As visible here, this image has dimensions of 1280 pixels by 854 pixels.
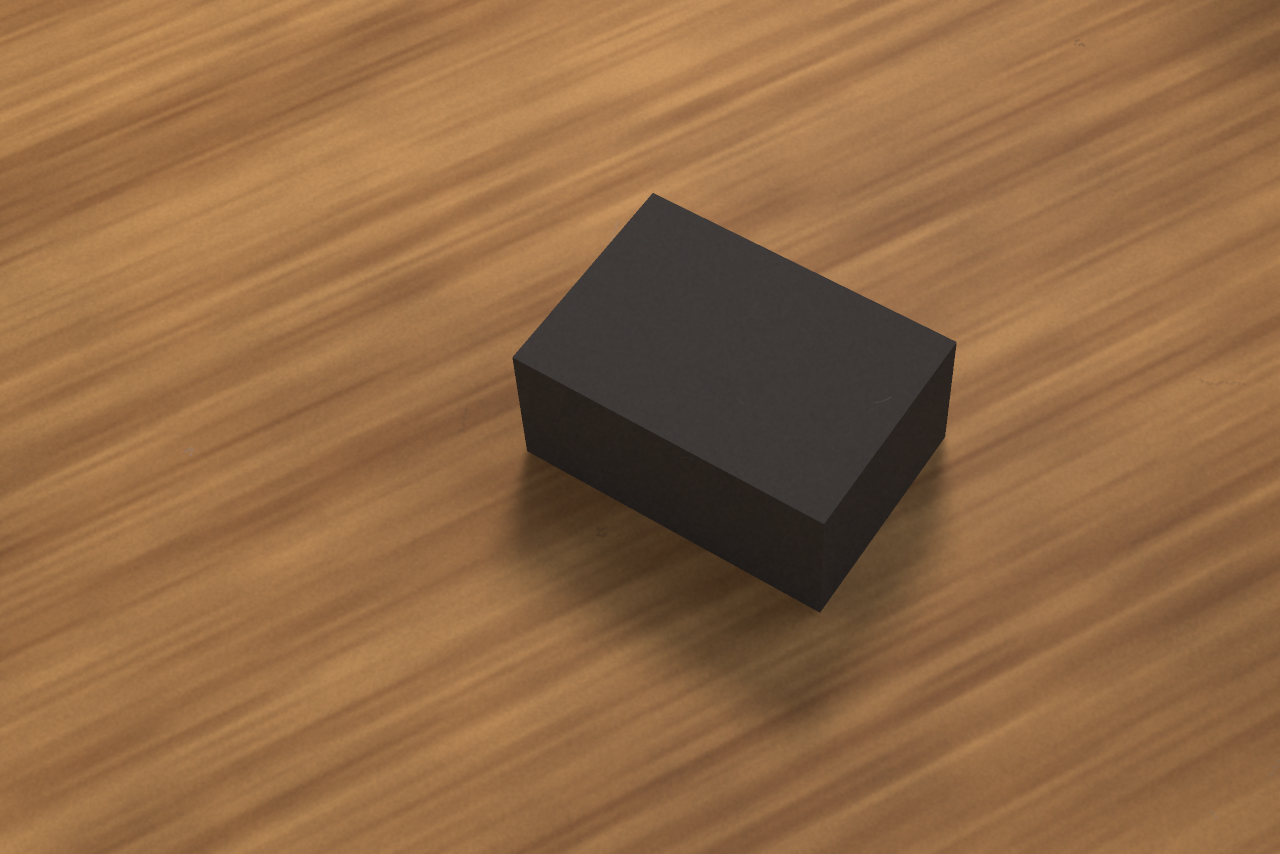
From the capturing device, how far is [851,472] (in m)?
0.377

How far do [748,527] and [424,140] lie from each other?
12.4cm

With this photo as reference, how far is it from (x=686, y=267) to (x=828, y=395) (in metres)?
0.038

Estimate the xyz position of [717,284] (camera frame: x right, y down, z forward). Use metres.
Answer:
(0.014, -0.025, 0.400)

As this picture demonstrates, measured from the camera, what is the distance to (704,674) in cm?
39.0

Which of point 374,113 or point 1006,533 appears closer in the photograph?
point 1006,533

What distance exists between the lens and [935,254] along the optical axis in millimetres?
440

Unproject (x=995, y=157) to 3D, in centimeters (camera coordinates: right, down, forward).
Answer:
(7.2, -5.5, 45.3)

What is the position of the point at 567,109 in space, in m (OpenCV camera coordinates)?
(-0.015, -0.066, 0.465)

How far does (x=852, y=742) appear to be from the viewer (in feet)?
1.252

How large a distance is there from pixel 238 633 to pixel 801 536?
102 mm

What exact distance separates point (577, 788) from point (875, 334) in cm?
9.4

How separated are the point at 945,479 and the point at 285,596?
122mm

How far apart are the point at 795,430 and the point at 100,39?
194 mm

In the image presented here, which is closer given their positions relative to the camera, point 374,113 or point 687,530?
point 687,530

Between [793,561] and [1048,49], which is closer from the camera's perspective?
[793,561]

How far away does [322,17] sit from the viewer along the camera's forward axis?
1.587 ft

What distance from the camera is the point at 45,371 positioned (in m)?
0.433

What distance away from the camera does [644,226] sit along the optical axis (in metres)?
0.409

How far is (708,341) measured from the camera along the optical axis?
393mm

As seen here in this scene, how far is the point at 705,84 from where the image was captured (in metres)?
0.468
